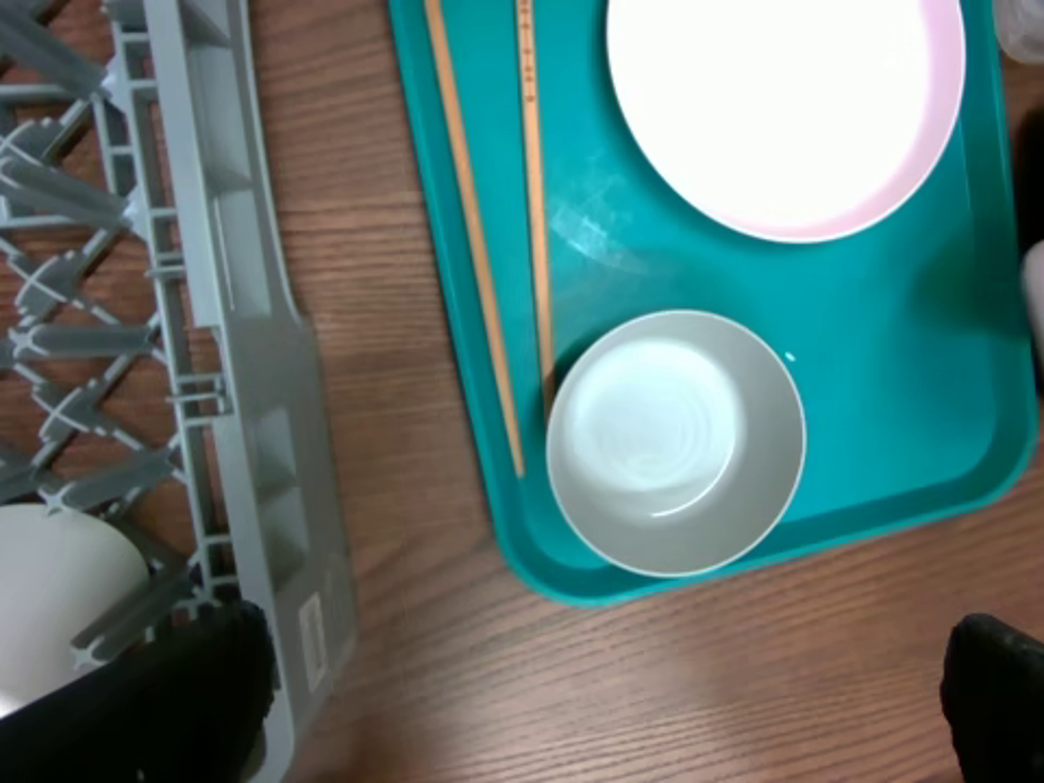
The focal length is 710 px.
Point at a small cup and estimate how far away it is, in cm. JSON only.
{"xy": [679, 425], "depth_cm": 35.9}
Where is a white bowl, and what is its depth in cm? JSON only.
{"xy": [790, 96], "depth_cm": 35.7}
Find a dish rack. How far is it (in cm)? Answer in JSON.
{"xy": [177, 196], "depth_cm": 22.0}
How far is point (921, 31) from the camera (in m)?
0.362
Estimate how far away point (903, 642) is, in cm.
40.5
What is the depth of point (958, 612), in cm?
41.0
